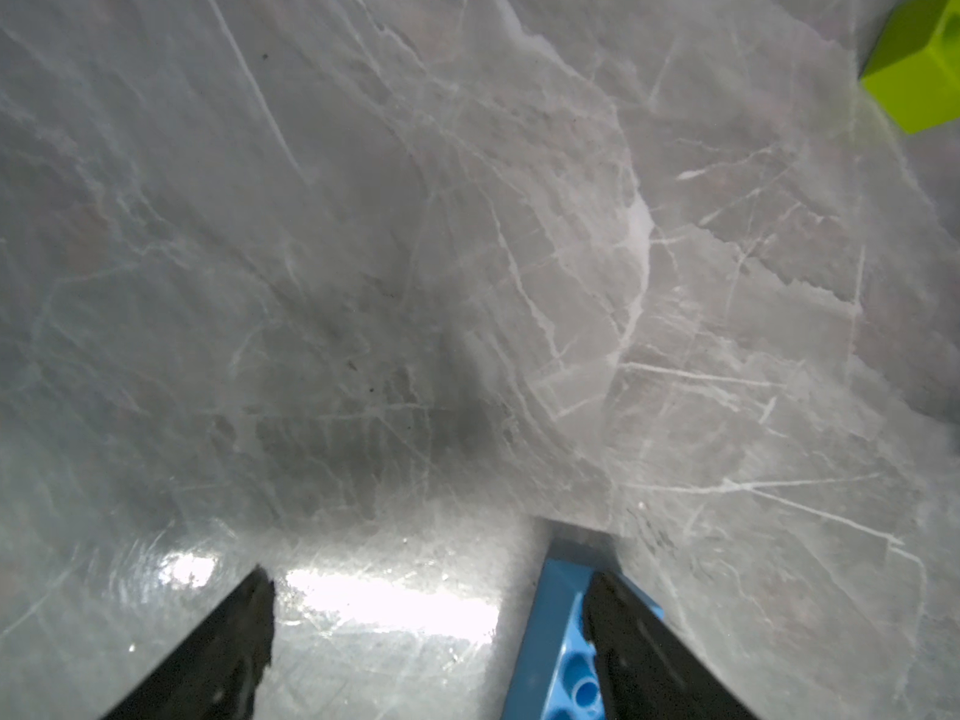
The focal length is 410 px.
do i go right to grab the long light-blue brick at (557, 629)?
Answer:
Yes
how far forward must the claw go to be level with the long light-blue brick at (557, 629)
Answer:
About 12 millimetres
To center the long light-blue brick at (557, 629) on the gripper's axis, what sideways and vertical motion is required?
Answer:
Right by 35 millimetres; down by 34 millimetres
